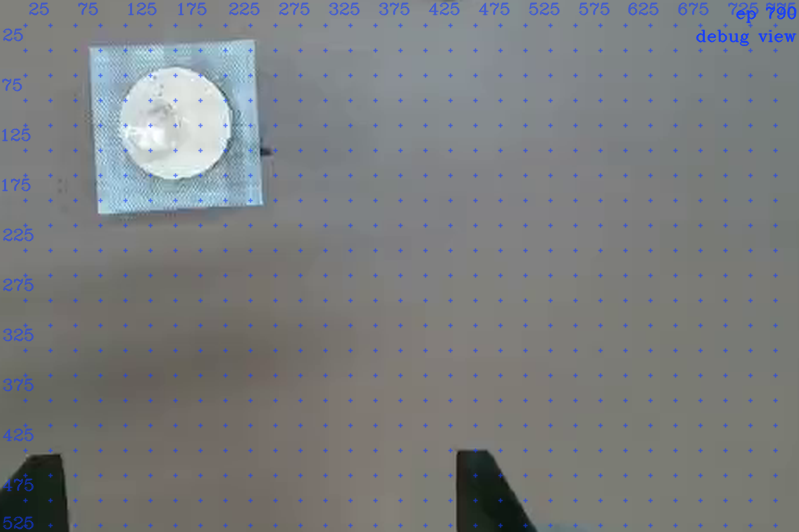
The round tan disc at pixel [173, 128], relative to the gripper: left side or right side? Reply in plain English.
It's left for the round tan disc at pixel [173, 128].

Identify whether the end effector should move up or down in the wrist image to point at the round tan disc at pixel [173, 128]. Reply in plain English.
It has to go up to point at the round tan disc at pixel [173, 128].

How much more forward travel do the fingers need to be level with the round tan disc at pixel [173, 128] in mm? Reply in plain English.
354 millimetres more.

